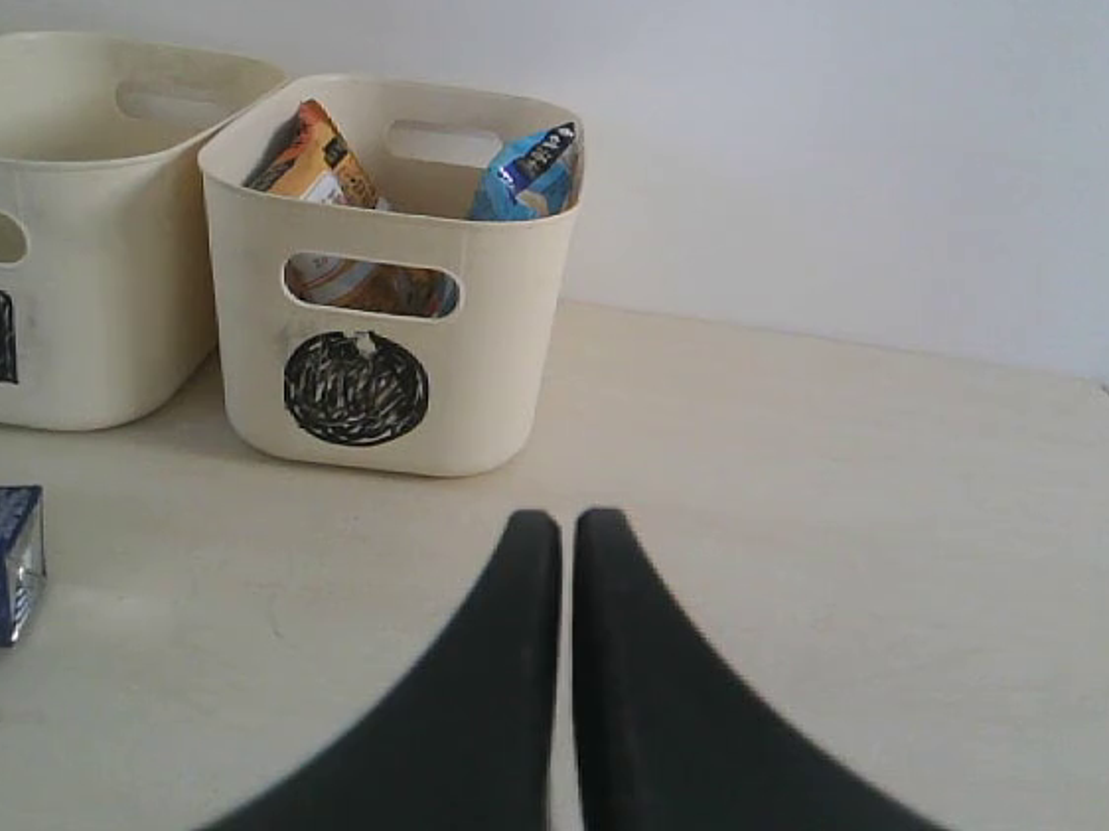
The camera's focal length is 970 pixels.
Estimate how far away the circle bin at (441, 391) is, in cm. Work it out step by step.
Real size ≈ 15.7 cm
Edges: (212, 253), (556, 296)
Size in the image = √((556 - 212)² + (296 - 253)²) = 347 px
Depth = focal length × real size / size in the image = 970 × 15.7 / 347 = 43.9 cm
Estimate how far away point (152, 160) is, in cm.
44.0
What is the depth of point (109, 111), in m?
0.65
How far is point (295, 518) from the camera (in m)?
0.45
